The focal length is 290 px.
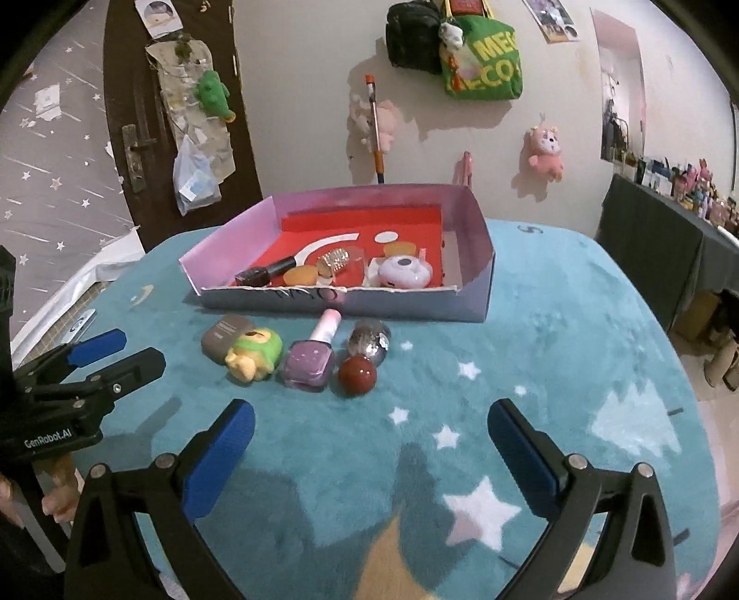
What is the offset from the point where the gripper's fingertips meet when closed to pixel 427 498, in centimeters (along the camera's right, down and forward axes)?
(3.0, 6.1, 0.1)

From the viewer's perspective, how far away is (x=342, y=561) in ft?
0.346

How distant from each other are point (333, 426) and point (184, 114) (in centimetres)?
120.5

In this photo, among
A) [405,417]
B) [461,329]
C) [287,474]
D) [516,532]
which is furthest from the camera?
[461,329]

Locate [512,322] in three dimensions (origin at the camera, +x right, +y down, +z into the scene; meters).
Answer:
(0.126, 0.002, 0.228)

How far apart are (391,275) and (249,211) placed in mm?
253

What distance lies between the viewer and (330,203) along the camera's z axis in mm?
406

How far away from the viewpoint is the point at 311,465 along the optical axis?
153 mm

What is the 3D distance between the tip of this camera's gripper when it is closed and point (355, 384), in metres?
0.053

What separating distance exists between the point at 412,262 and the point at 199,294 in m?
0.244

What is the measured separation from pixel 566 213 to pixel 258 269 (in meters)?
1.410

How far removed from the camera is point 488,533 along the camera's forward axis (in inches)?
4.21

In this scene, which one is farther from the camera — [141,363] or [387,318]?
[387,318]

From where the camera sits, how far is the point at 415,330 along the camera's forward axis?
0.236 meters

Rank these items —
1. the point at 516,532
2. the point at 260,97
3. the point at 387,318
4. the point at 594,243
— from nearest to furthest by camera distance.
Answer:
the point at 516,532 → the point at 387,318 → the point at 594,243 → the point at 260,97

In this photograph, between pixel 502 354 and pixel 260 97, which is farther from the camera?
pixel 260 97

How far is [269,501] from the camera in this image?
0.439ft

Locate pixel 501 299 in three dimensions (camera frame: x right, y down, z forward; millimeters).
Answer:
(128, -20, 255)

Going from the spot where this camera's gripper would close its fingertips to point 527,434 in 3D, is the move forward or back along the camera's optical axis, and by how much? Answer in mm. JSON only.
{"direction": "back", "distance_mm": 50}

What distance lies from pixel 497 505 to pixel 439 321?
0.517 feet

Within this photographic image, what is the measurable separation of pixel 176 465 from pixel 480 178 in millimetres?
1361

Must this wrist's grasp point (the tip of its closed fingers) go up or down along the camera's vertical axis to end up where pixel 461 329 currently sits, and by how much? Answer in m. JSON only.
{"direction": "up", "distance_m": 0.029}

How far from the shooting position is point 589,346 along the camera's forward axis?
191mm

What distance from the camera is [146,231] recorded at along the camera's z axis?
2.339ft

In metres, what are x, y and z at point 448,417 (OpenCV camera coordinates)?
(0.050, 0.062, 0.169)

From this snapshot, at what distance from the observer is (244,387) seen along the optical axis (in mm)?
204
